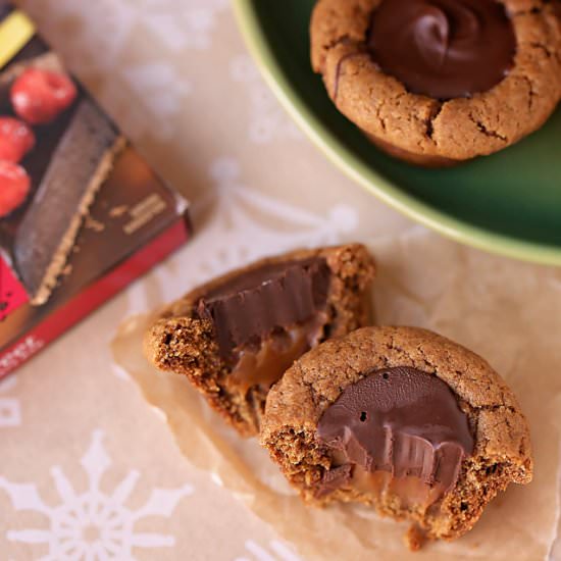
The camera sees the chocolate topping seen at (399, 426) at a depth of 20 centimeters.
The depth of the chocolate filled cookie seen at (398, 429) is 20 centimeters.
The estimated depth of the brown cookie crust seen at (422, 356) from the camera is 21 centimeters.
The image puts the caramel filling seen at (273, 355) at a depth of 22 centimeters.
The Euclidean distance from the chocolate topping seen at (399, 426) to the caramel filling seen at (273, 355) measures 3 centimeters.
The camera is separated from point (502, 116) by 22 centimeters.
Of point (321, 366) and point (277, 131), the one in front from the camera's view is point (321, 366).
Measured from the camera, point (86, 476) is 23 centimeters away.
